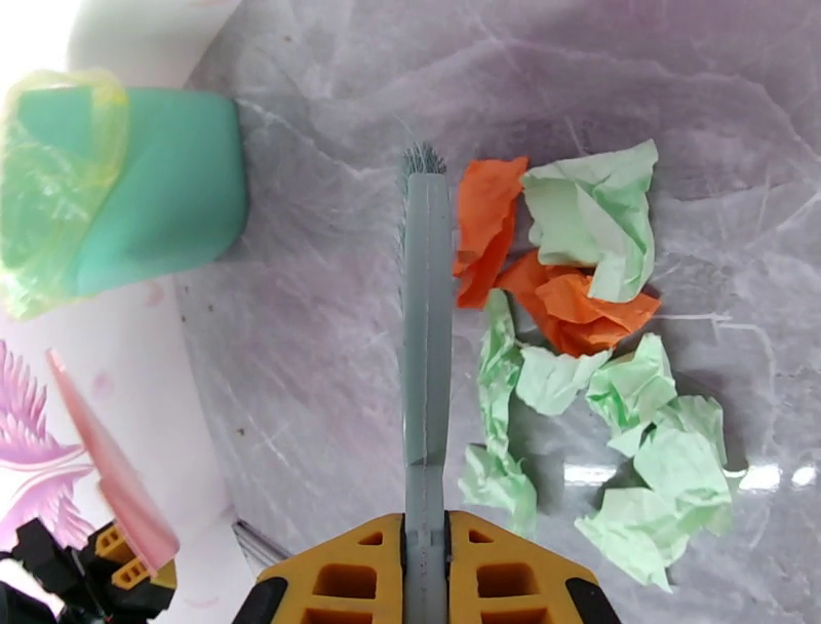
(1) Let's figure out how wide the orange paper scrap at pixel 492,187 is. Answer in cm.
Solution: 2.7 cm
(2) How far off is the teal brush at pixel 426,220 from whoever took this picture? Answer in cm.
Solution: 8.3 cm
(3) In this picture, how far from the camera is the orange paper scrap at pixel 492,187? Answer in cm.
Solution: 21.1 cm
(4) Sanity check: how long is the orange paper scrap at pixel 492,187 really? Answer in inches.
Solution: 3.1 in
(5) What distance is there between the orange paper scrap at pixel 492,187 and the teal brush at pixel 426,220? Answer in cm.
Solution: 14.0 cm
